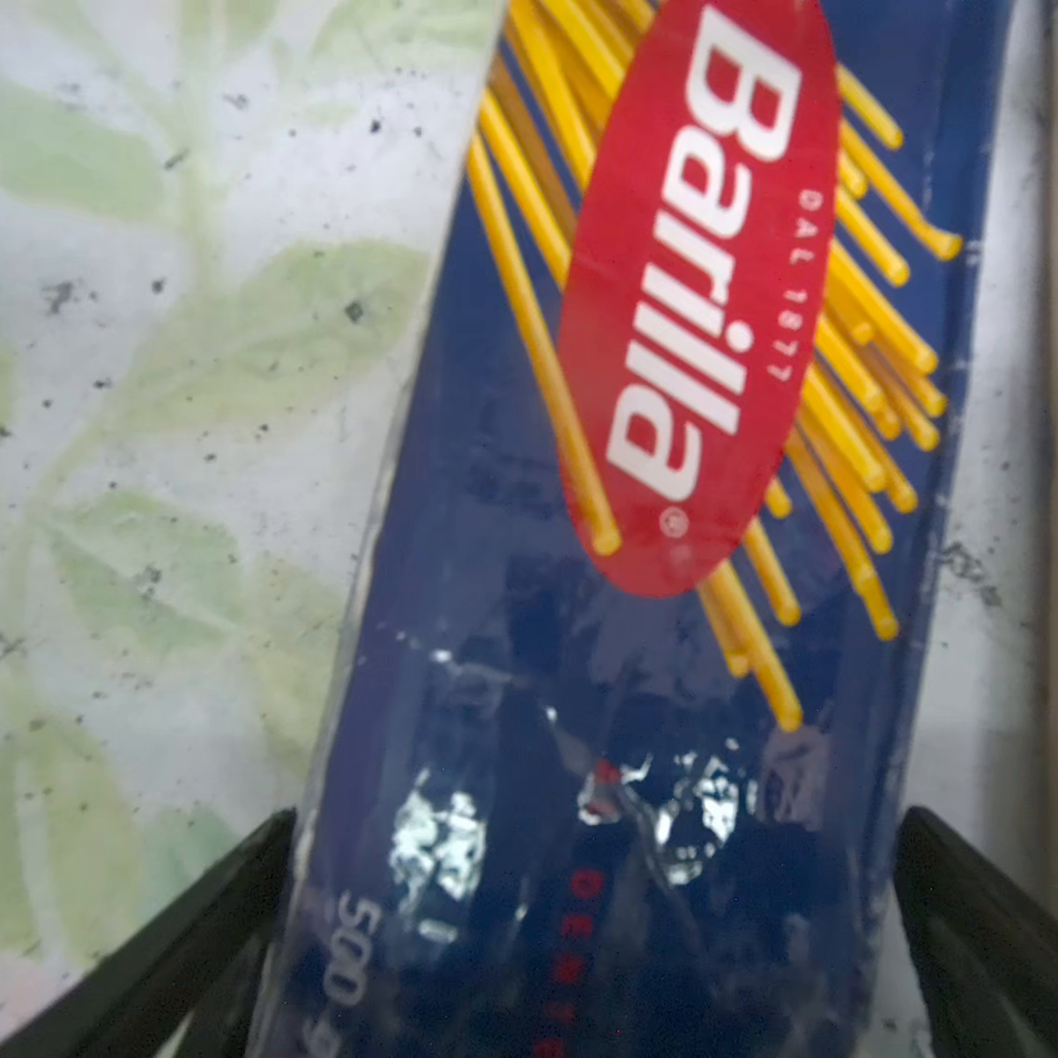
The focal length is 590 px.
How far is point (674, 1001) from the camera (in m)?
0.071
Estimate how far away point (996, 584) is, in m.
0.101
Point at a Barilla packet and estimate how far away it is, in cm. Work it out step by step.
Pixel: (599, 813)
Edges: (388, 489), (935, 574)
Apparent size = √((935 - 388)² + (574 - 489)²) = 554 px
Actual size ≈ 7.3 cm
Depth = focal length × actual size / apparent size = 590 × 7.3 / 554 = 7.8 cm
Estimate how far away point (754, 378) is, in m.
0.080
